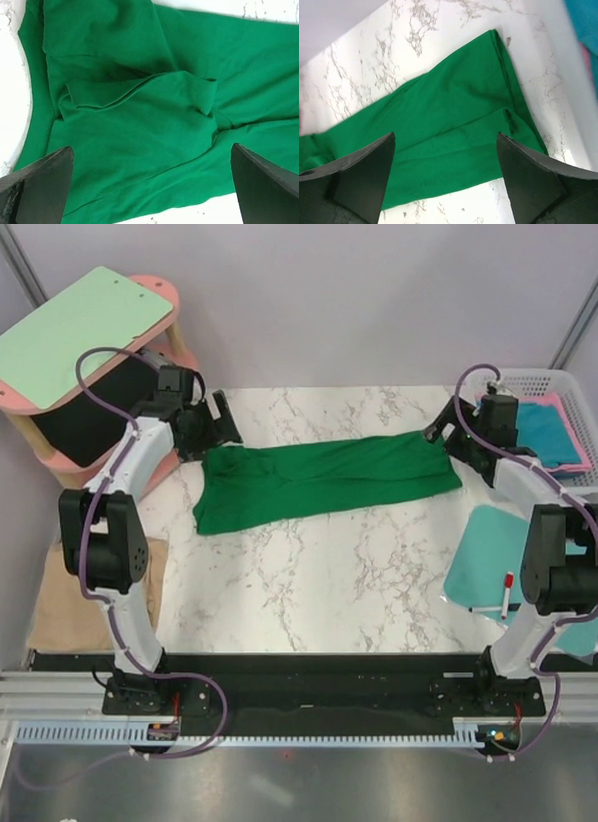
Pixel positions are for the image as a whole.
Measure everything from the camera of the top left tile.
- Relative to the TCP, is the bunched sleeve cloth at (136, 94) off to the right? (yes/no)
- No.
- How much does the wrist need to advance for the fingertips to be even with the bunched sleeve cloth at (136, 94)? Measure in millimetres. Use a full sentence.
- Depth-wise, along the approach, the bunched sleeve cloth at (136, 94) lies in front of the fingers by 95 mm.
